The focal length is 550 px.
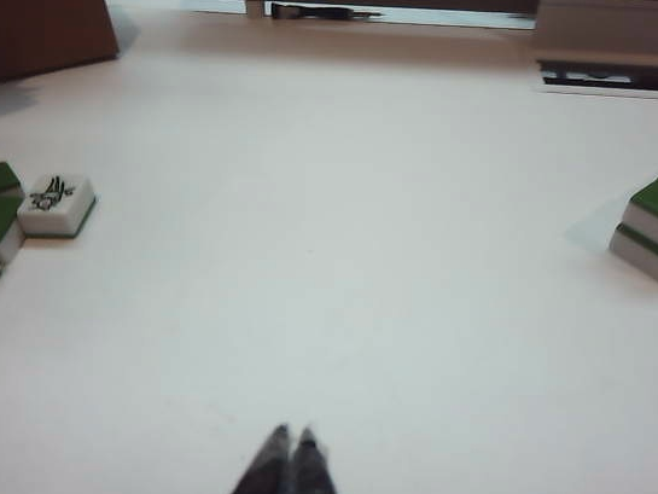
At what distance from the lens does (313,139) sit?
45.8 centimetres

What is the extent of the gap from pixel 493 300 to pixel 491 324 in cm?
1.9

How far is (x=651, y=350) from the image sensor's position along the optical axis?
11.76 inches

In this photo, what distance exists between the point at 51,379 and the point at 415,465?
0.612 feet

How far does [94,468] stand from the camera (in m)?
0.252

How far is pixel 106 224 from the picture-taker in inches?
14.86

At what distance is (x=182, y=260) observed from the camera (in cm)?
35.2

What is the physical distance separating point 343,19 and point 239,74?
0.183 metres

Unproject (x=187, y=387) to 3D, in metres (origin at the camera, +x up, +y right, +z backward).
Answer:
(-0.071, -0.071, -0.283)

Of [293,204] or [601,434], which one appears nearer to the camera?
[601,434]

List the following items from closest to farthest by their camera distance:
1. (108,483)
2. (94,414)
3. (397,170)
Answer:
(108,483) < (94,414) < (397,170)

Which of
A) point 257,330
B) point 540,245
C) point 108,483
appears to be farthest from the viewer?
point 540,245

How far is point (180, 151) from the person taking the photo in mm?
445

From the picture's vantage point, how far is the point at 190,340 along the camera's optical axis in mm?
305

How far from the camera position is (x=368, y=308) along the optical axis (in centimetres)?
32.1

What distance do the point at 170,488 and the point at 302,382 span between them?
0.251 feet

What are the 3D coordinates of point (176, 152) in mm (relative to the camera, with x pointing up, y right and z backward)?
(76, -122, -443)

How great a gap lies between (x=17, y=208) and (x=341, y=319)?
0.725 ft

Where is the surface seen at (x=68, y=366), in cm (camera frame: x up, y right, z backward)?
(-6.2, -13.6, -29.3)

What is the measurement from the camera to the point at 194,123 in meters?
0.476

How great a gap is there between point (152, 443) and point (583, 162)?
370 mm

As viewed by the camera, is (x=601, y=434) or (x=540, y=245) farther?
(x=540, y=245)

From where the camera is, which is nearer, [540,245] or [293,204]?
[540,245]
